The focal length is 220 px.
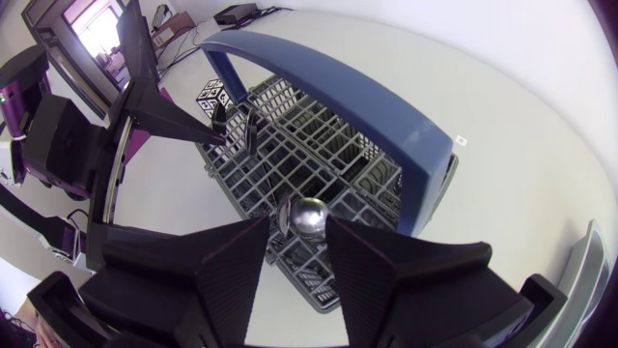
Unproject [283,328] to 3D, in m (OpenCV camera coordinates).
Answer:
(-0.019, 0.193, 0.204)

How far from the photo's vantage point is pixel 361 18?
52.4 cm

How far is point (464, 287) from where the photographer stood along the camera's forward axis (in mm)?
31

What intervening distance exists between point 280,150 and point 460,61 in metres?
0.443

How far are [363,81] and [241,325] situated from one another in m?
0.098

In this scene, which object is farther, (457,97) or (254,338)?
(457,97)

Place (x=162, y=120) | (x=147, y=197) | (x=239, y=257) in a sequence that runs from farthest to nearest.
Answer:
(x=147, y=197) → (x=162, y=120) → (x=239, y=257)

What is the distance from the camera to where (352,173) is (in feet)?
0.516

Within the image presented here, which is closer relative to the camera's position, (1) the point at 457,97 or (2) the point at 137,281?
(2) the point at 137,281

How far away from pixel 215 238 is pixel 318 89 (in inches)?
2.30

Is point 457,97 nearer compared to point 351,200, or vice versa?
point 351,200

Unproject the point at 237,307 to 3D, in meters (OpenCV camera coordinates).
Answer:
(-0.021, 0.049, 0.061)

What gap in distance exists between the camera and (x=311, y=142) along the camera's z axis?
18.1cm

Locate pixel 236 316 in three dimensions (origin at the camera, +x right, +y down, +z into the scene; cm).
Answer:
(-2.2, 5.2, 5.9)

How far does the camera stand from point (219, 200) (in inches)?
12.72

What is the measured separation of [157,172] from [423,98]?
541mm

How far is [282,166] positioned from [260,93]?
10.5cm

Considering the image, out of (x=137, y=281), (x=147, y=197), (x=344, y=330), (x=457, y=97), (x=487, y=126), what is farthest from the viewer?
(x=147, y=197)

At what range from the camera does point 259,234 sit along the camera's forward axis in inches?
3.51

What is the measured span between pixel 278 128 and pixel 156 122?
0.106m

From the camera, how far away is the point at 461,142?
0.259 m

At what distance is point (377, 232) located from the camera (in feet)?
0.244

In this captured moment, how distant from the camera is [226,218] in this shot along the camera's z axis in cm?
30.3
